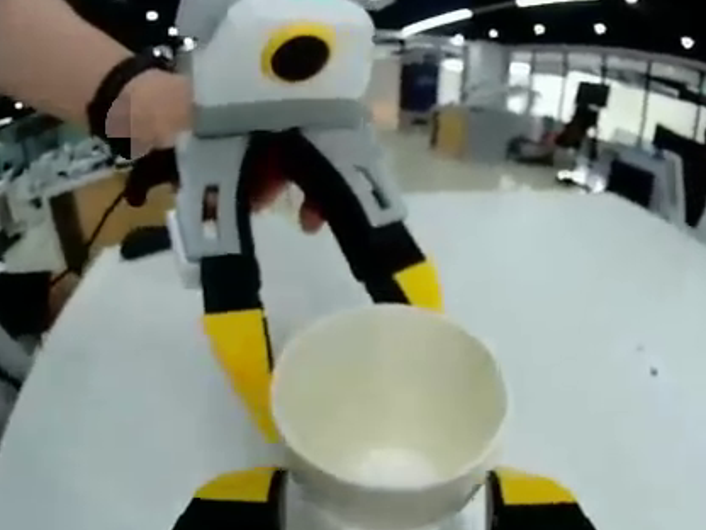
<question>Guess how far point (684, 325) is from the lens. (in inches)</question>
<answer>11.1 inches</answer>
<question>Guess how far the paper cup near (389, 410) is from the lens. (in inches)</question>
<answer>4.9 inches</answer>
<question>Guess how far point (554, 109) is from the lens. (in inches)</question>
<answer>171.1 inches</answer>
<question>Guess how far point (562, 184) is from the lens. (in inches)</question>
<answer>154.3 inches</answer>
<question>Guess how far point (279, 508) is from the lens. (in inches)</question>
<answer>3.0 inches</answer>
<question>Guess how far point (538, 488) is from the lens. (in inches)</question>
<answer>3.0 inches</answer>
